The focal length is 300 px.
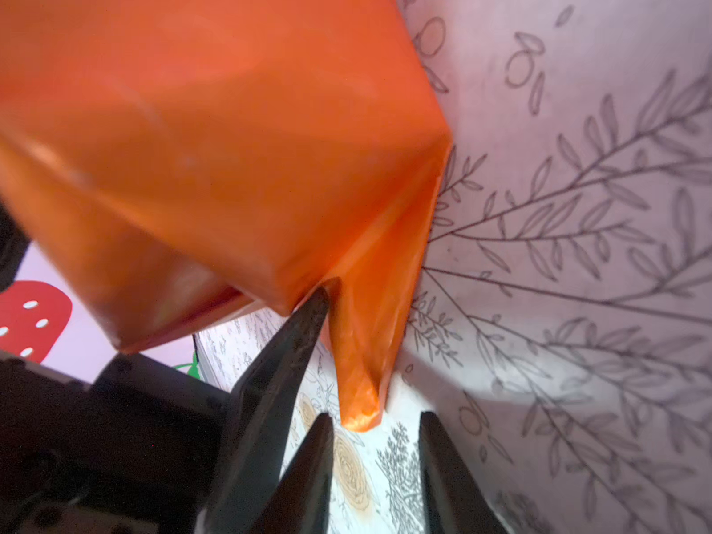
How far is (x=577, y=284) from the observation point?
57 mm

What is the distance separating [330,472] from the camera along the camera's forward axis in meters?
0.099

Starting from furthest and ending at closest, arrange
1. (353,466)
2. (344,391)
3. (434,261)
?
(353,466)
(344,391)
(434,261)

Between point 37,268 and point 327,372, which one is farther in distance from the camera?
point 37,268

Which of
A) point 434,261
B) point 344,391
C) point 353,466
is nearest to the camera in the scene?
point 434,261

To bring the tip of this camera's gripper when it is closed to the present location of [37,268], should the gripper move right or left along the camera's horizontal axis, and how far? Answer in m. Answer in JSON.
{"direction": "left", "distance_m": 0.499}

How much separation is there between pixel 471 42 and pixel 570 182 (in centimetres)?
3.7

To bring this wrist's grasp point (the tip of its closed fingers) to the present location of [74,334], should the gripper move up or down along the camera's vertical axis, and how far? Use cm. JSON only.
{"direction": "down", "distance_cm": 5.9}

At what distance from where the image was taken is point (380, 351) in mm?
101

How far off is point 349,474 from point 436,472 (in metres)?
0.102

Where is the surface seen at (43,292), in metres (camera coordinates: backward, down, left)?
(-0.512, 0.038, 0.493)

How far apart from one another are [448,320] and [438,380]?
0.020 meters

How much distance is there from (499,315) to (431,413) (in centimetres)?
3.8

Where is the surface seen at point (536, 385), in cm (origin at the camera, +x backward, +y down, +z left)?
(-6.7, 2.6, -4.2)

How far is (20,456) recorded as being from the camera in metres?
0.078

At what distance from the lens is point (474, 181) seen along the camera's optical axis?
2.79 inches

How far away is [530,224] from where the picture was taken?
0.203ft

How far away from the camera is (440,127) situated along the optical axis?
71mm

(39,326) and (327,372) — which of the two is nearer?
(327,372)

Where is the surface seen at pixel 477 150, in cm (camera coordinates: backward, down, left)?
(-6.9, -2.6, -2.9)

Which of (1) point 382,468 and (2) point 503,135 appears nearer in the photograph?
(2) point 503,135

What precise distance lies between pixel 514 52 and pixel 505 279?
45 mm

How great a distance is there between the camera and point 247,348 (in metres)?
0.300

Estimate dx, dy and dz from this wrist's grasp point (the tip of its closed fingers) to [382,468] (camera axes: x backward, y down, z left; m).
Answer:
(-0.034, 0.032, -0.004)

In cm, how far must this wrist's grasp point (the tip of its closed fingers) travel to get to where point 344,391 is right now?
2.5

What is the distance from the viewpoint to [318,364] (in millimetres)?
166
